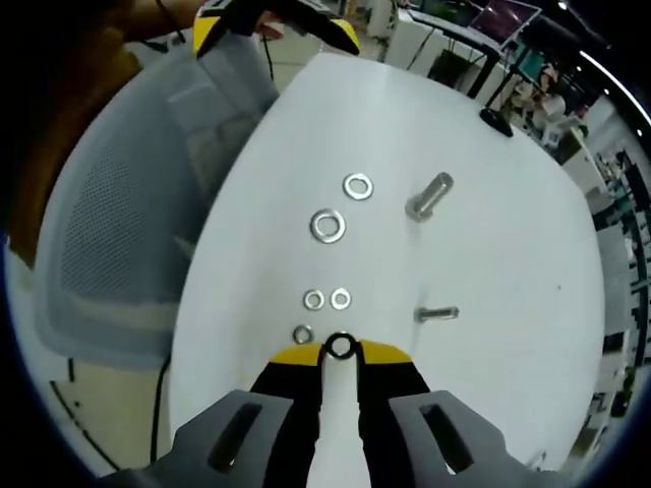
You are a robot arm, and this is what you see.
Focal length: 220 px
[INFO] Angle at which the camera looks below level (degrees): 70°
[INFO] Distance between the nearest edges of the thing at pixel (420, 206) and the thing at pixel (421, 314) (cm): 9.7 centimeters
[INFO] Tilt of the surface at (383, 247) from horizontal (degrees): 0°
